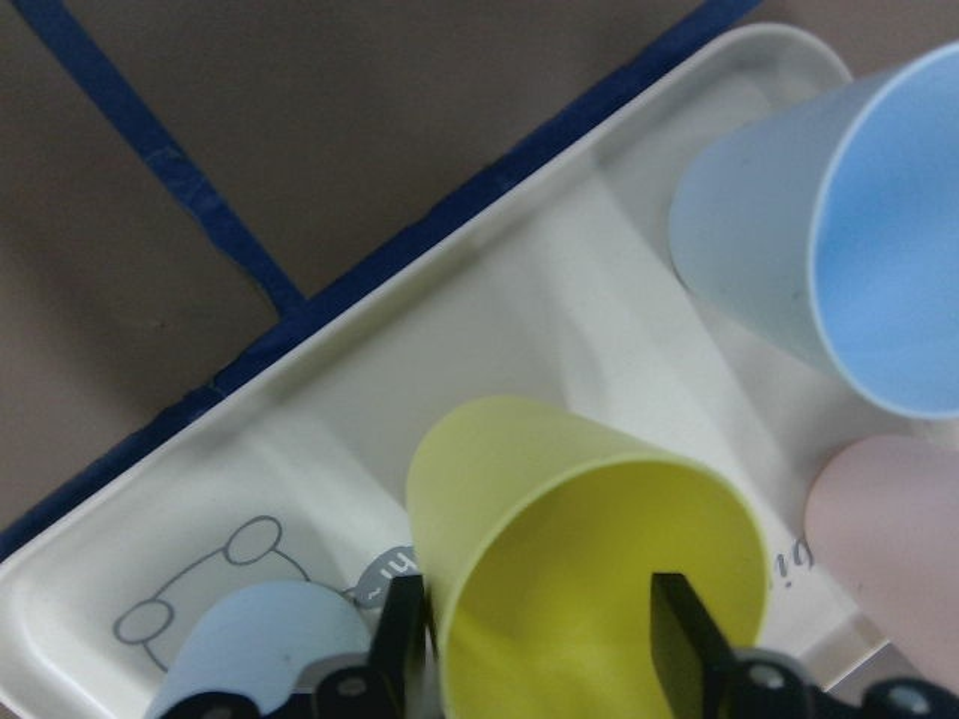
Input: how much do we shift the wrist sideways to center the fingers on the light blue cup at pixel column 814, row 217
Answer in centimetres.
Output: Right: 5.0 centimetres
